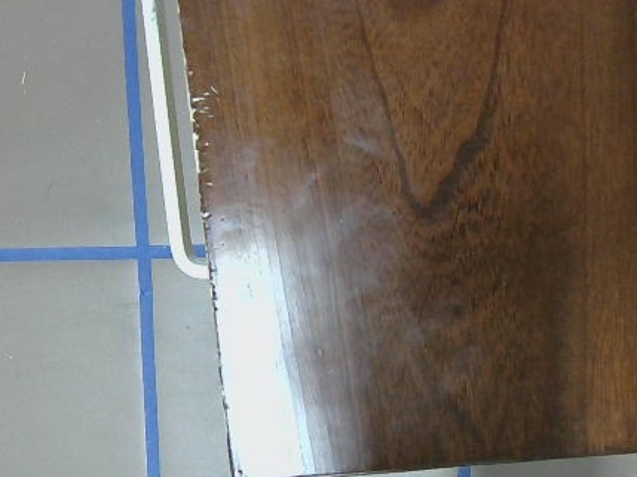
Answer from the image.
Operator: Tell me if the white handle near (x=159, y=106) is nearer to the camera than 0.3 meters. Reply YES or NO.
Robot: NO.
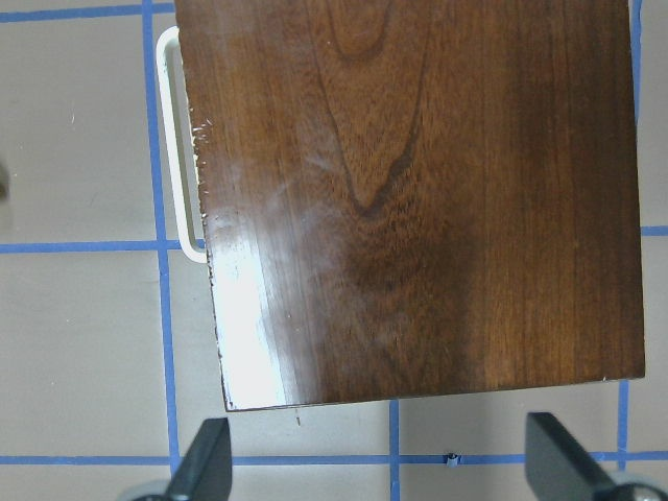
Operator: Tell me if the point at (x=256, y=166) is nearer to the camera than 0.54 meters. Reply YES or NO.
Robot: YES.
